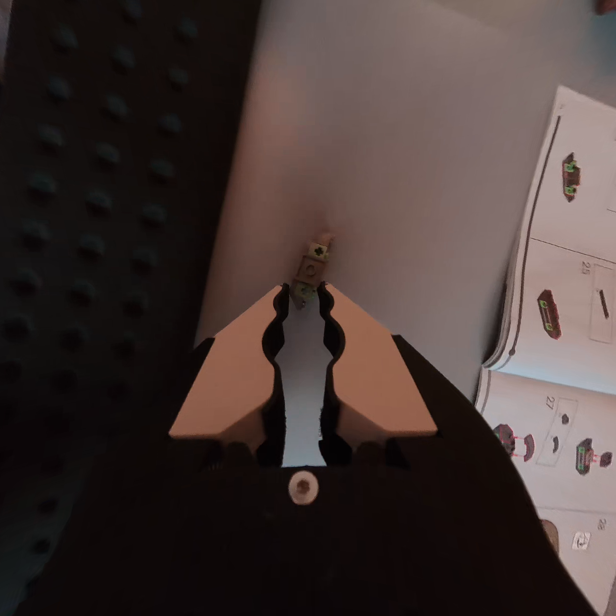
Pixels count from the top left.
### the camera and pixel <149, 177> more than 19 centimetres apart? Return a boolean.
false

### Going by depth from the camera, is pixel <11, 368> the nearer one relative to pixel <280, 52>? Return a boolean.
true

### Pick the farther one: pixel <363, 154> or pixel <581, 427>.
pixel <581, 427>

